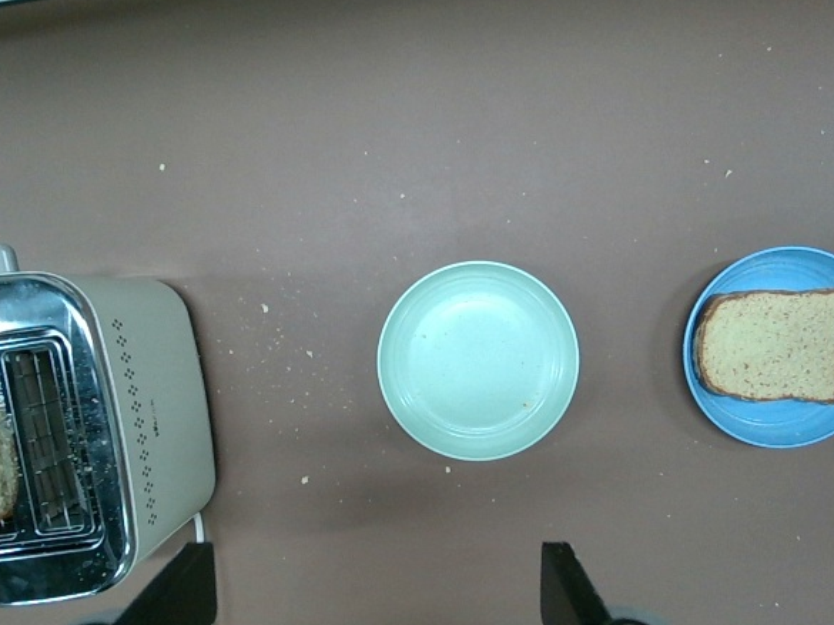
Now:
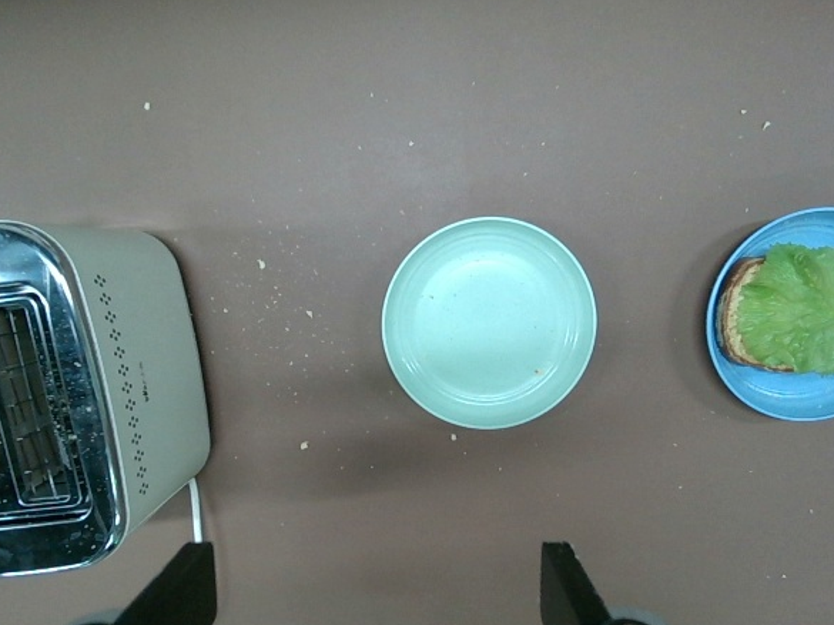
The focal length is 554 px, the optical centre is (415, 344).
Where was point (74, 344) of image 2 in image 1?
[93, 382]
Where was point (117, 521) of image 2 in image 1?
[127, 550]
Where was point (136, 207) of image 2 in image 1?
[149, 258]
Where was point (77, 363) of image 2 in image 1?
[95, 399]
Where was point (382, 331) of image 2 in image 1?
[378, 369]
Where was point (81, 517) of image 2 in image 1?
[94, 545]
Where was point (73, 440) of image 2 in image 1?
[88, 472]
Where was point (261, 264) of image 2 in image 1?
[265, 308]
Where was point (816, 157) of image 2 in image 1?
[776, 201]
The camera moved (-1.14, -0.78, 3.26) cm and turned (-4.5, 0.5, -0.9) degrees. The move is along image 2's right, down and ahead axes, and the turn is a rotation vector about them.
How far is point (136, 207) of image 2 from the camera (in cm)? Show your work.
Match in image 1: (149, 258)
Lens distortion: small
Without the rotation = (149, 258) rotated by (4.5, -0.5, 0.9) degrees = (141, 208)
Shift in x = 141 - 136 = 5 px, too small to triangulate
Estimated depth: about 52.8 cm
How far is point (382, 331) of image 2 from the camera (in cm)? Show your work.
Match in image 1: (378, 369)
Lens distortion: small
Without the rotation = (378, 369) rotated by (4.5, -0.5, 0.9) degrees = (373, 325)
Shift in x = 373 - 382 = -9 px, too small to triangulate
Estimated depth: about 51.8 cm
